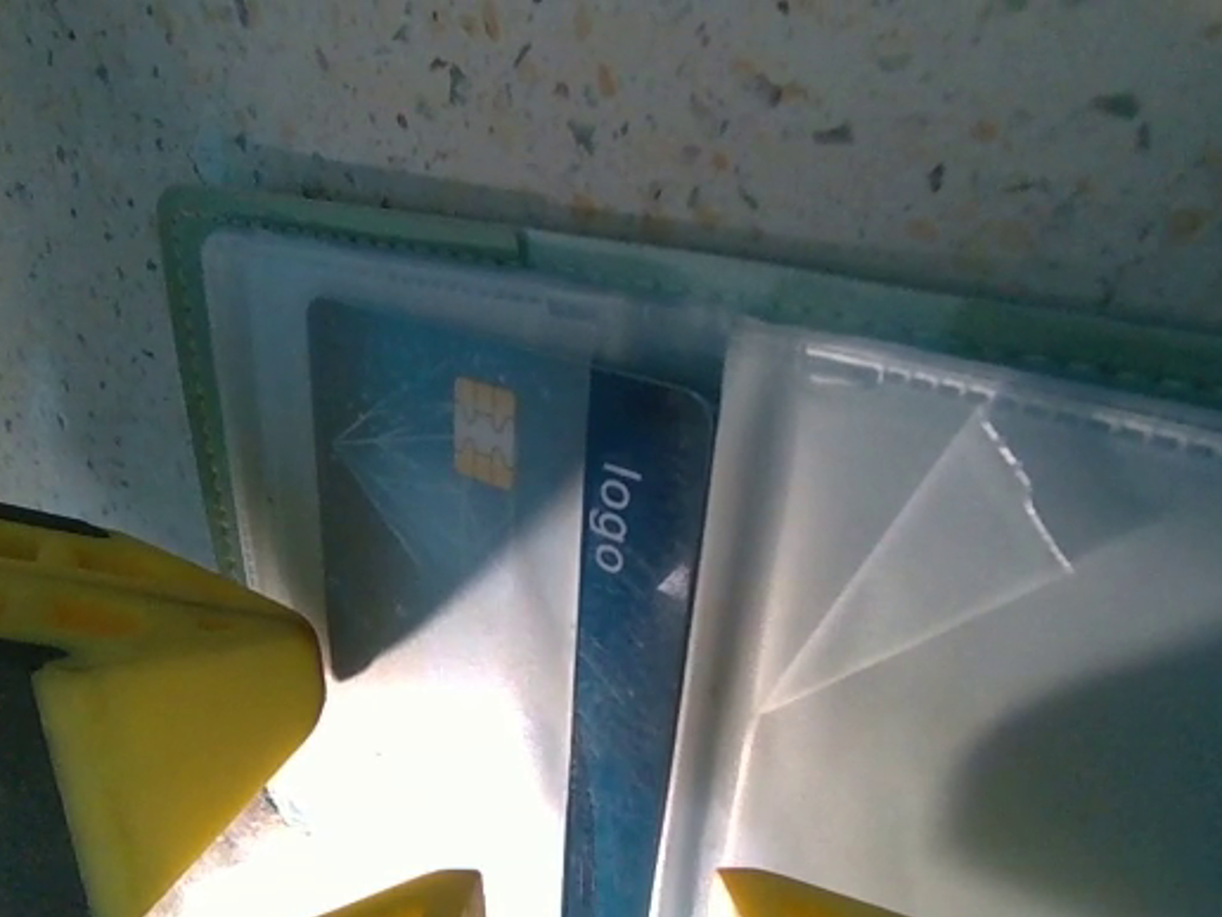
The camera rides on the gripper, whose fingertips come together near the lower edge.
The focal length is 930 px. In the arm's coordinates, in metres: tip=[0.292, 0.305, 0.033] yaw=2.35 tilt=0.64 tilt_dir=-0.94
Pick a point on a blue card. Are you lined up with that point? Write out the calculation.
Blue card: at (628, 704)
Going straight down, the gripper lands at: (695, 820)
Error right in the picture: about -0.009 m
Error up in the picture: about 0.013 m
Picture right, in the arm's axes = (cos(yaw), sin(yaw)) = (cos(2.35), sin(2.35)) = (-0.703, 0.711)
Picture up, in the arm's axes = (-sin(yaw), cos(yaw)) = (-0.711, -0.703)
Move = error right * picture right + error up * picture up = -0.009 * (-0.703, 0.711) + 0.013 * (-0.711, -0.703) = (-0.003, -0.016) m
Goal = tip + move = (0.292, 0.305) + (-0.003, -0.016) = (0.289, 0.289) m
Distance to move = sqrt((-0.003)^2 + (-0.016)^2) = 0.016 m
Lined up (within 0.02 m)? 0.016 < 0.02, so yes
